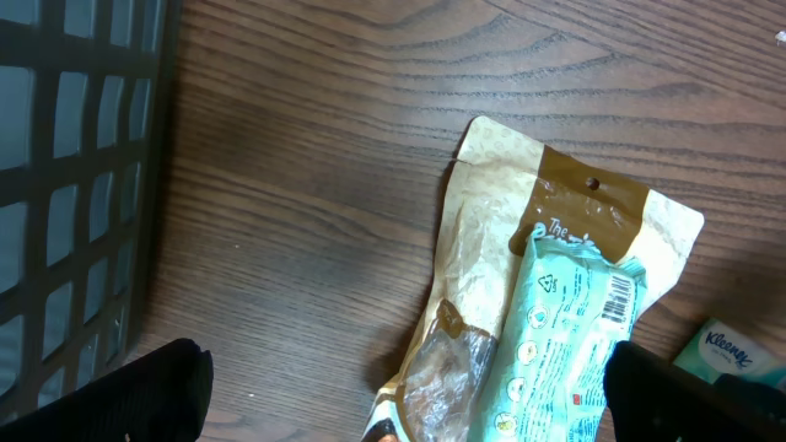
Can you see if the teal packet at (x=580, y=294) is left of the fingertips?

No.

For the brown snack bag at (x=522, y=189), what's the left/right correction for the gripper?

Right by 6.9cm.

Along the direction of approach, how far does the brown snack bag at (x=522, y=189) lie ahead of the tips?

12.9cm.

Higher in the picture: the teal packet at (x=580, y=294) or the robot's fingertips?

The teal packet at (x=580, y=294).

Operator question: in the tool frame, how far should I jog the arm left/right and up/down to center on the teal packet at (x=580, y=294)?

Right by 9.6cm and down by 5.2cm.

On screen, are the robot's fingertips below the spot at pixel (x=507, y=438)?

No.

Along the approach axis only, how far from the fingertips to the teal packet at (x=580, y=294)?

9.8cm.

